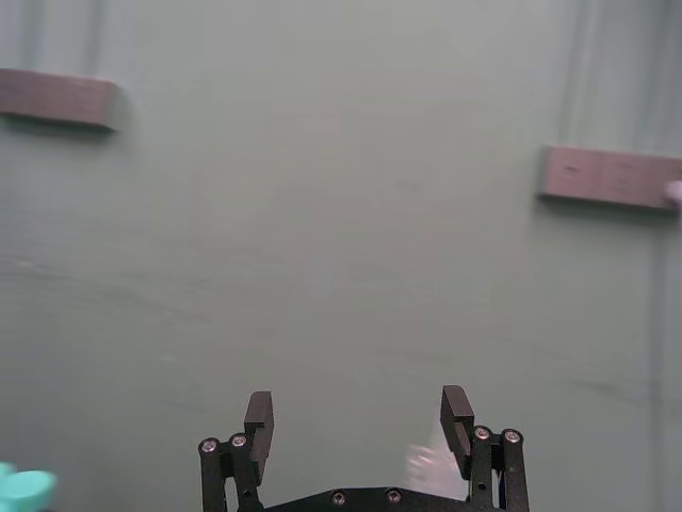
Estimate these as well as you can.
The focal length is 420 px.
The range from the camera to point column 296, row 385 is 77.4 centimeters.
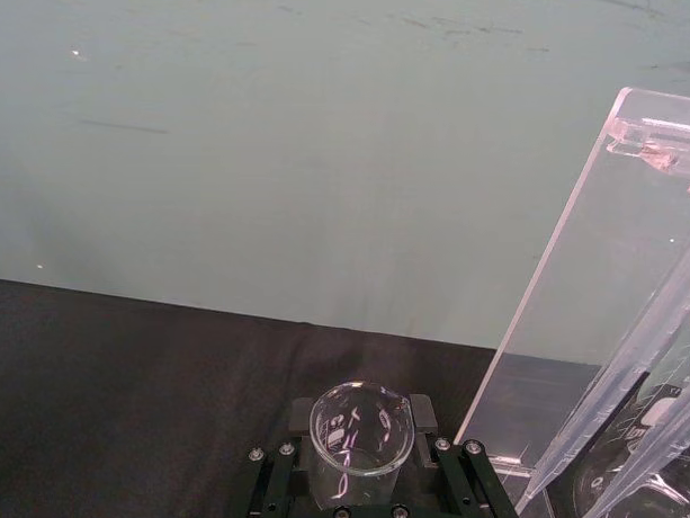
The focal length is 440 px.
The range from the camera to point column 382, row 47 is 51.5 centimeters.
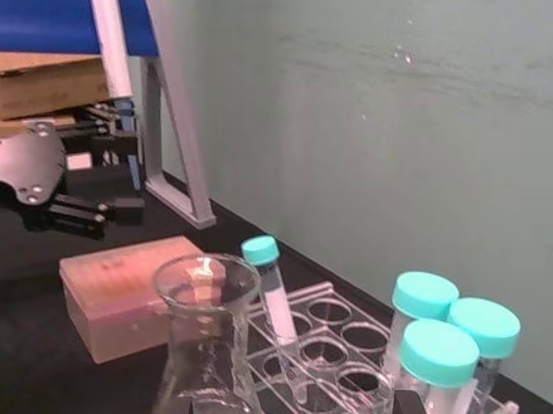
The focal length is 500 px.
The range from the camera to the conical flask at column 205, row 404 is 21.1 centimeters.
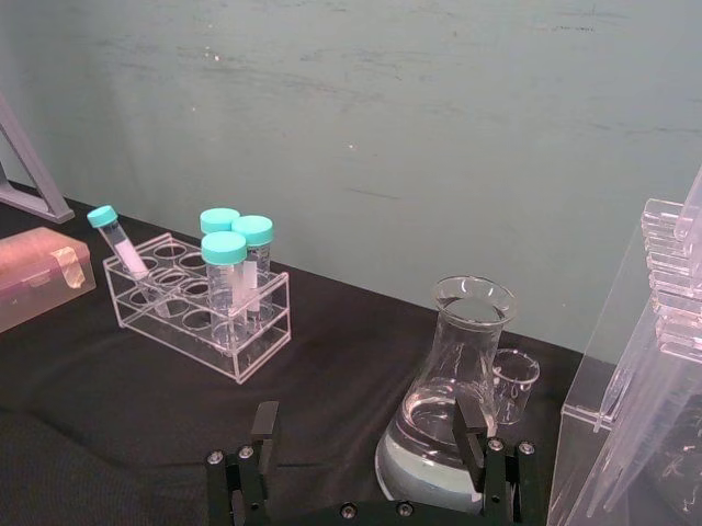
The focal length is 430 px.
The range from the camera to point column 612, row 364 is 32.6 centimeters.
